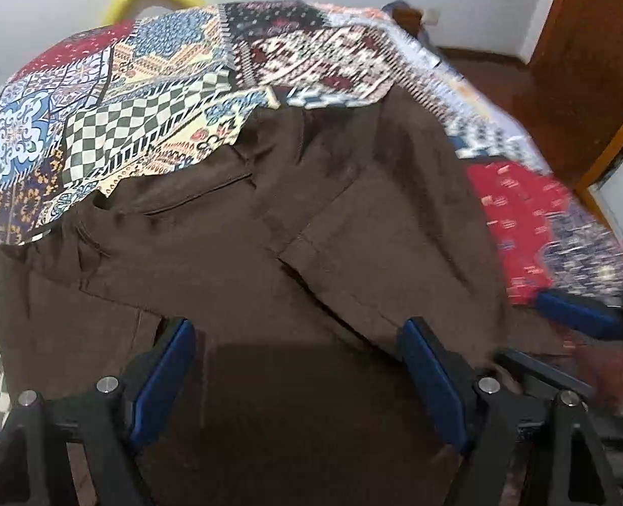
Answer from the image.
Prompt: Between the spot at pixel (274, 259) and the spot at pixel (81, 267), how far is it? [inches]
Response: About 4.5 inches, straight-line.

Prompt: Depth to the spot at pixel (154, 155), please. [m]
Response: The spot at pixel (154, 155) sits about 0.225 meters away.

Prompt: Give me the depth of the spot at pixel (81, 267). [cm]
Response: It's roughly 14.4 centimeters from the lens.

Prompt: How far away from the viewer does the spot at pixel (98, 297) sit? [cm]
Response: Close to 13.3 centimeters.

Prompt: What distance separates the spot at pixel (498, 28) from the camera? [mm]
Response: About 1233 millimeters.

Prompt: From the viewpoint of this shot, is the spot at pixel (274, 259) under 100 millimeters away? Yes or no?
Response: No

